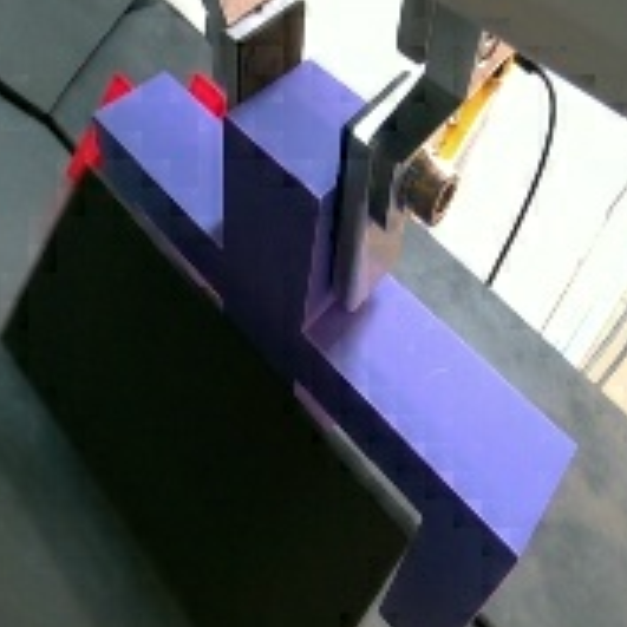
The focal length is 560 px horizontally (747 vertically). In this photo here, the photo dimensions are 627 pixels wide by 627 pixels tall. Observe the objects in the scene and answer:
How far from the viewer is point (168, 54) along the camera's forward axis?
1.802ft

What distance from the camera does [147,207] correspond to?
0.172 m

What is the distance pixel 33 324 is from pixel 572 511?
13.70 inches

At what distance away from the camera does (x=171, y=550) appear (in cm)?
13.7

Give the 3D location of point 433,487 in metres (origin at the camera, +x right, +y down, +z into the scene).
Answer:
(0.028, 0.030, 0.129)

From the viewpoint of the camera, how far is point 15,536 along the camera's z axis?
10.9cm

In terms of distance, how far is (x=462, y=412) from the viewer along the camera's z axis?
137 millimetres

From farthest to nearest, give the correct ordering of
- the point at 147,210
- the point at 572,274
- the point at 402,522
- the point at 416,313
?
the point at 572,274 > the point at 147,210 > the point at 416,313 > the point at 402,522

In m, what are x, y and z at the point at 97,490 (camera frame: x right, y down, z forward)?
(-0.058, 0.036, 0.143)

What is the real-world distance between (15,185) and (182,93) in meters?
0.150

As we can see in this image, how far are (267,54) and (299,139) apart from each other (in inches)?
0.79

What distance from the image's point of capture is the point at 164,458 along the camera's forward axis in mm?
140

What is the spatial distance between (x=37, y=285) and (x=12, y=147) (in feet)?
0.721

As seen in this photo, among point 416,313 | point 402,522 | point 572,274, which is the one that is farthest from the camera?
point 572,274

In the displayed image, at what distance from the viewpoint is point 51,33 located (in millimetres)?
469

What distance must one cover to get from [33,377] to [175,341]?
0.048 m

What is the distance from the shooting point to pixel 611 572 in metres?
0.360

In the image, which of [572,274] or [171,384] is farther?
[572,274]

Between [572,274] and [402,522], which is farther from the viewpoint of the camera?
[572,274]

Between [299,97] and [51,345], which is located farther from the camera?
[51,345]

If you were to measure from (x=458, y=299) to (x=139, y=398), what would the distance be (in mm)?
351

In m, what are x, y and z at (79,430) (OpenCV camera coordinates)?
(-0.065, 0.024, 0.149)

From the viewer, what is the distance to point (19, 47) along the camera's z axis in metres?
0.433
